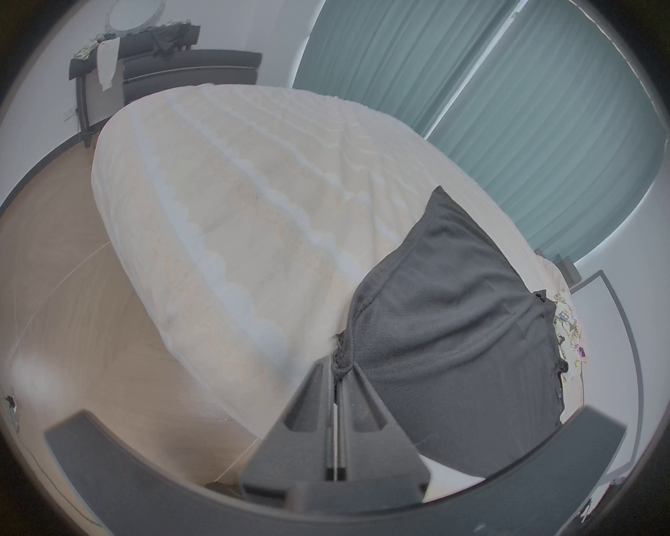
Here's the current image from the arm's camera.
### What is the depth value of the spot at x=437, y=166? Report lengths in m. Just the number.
0.536

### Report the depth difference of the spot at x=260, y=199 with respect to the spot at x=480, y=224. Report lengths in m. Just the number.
-0.243

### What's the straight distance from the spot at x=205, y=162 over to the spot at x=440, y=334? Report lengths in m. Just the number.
0.264

